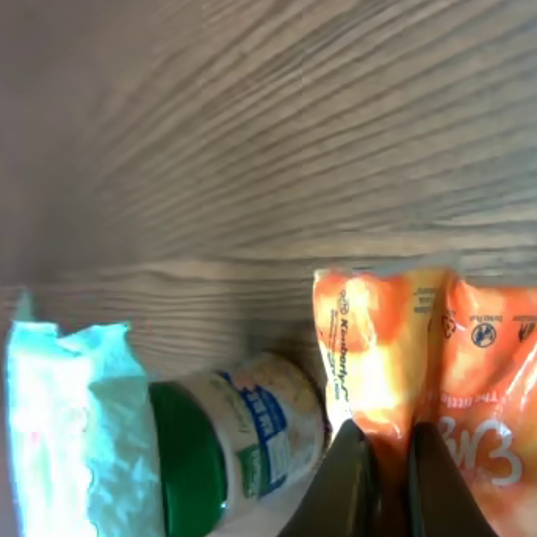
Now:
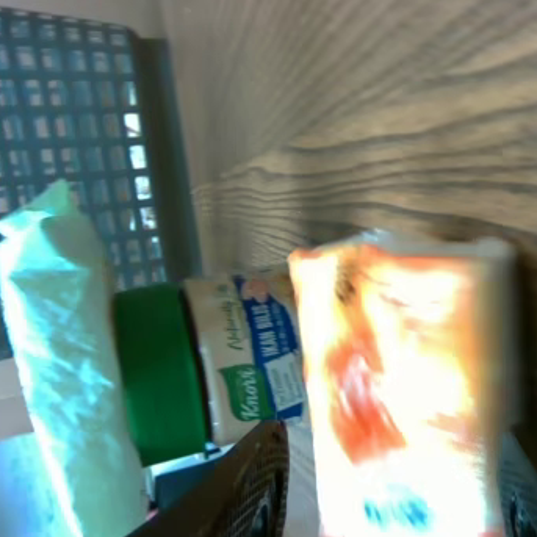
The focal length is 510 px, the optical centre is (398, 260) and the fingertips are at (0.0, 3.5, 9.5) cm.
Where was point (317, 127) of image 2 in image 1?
[270, 243]
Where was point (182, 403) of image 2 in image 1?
[209, 487]
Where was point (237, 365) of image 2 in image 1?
[248, 446]
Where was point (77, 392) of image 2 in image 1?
[127, 490]
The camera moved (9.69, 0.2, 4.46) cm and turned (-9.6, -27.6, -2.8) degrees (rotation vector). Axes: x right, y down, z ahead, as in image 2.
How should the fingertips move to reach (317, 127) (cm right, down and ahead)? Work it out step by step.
Same point in image 1: (270, 243)
Lens distortion: small
With the camera's turn undone = (270, 243) rotated by (9.6, 27.6, 2.8) degrees = (524, 154)
Shift in x = 524 - 317 = 207 px
Pixels from centre = 524 - 398 = 126 px
Depth = (focal length · move right - pixels from centre · move ahead) / shift = (510 · 9.69 - 126 · 4.46) / 207 = (4941.9 - 561.96) / 207 = 4379.94 / 207 = 21.2 cm
Right of the camera = (x - centre x) · depth / focal length = (317 - 398) · 21.2 / 510 = -3.4 cm
Down from the camera = (y - centre y) · depth / focal length = (127 - 260) · 21.2 / 510 = -5.5 cm
From the fingertips = (right, down, depth) - fingertips = (-3.4, -5.5, 21.2) - (0.0, 3.5, 9.5) = (-3.4, -9.0, 11.7) cm
Would the fingertips close on that exact spot? no
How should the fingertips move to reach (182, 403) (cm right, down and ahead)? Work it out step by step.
Same point in image 1: (209, 487)
Lens distortion: small
With the camera's turn undone = (209, 487) rotated by (9.6, 27.6, 2.8) degrees = (459, 377)
Shift in x = 459 - 182 = 277 px
Pixels from centre = 459 - 398 = 61 px
Depth = (focal length · move right - pixels from centre · move ahead) / shift = (510 · 9.69 - 61 · 4.46) / 277 = (4941.9 - 272.06) / 277 = 4669.84 / 277 = 16.9 cm
Right of the camera = (x - centre x) · depth / focal length = (182 - 398) · 16.9 / 510 = -7.2 cm
Down from the camera = (y - centre y) · depth / focal length = (403 - 260) · 16.9 / 510 = 4.7 cm
From the fingertips = (right, down, depth) - fingertips = (-7.2, 4.7, 16.9) - (0.0, 3.5, 9.5) = (-7.2, 1.2, 7.4) cm
Would the fingertips close on that exact spot? no
